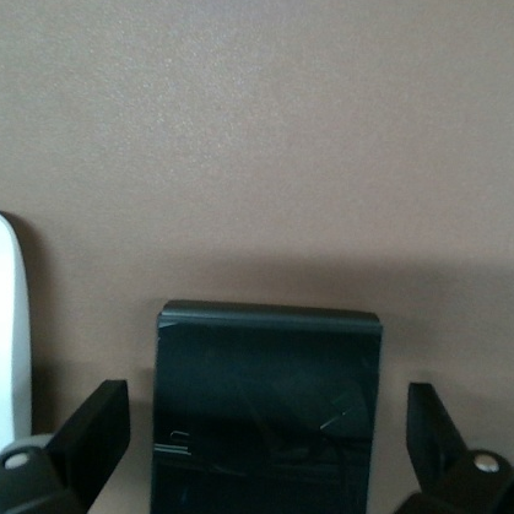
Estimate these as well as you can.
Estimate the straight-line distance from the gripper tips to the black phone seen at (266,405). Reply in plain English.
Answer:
The gap is 0.6 inches.
